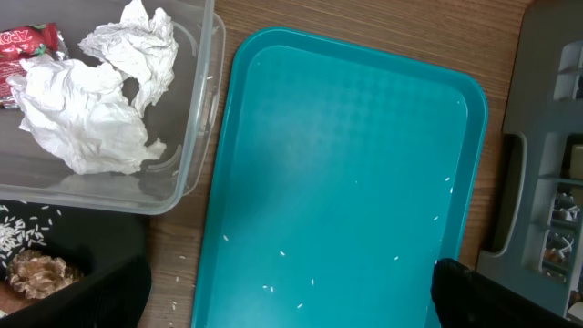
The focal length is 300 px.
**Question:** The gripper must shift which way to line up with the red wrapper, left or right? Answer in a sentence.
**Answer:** To reach the red wrapper, the hand has to go left.

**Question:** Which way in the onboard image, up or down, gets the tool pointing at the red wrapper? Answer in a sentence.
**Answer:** For pointing at the red wrapper, the required shift in the wrist image is up.

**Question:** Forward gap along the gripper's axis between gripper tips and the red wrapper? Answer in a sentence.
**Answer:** The along-axis distance from the fingertips to the red wrapper works out to 0.193 meters.

